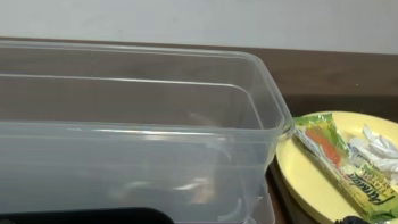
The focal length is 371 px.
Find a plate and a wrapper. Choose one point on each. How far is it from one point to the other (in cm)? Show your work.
Plate: at (317, 185), depth ≈ 33.9 cm
Wrapper: at (349, 169), depth ≈ 35.5 cm
Difference across the image ≈ 3.9 cm
Depth difference = 35.5 − 33.9 = 1.6 cm
Distance = √(difference across the image² + depth difference²) = √(3.9² + 1.6²) = 4.2 cm
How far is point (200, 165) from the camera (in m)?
0.26
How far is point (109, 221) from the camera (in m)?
0.26
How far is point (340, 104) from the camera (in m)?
0.46
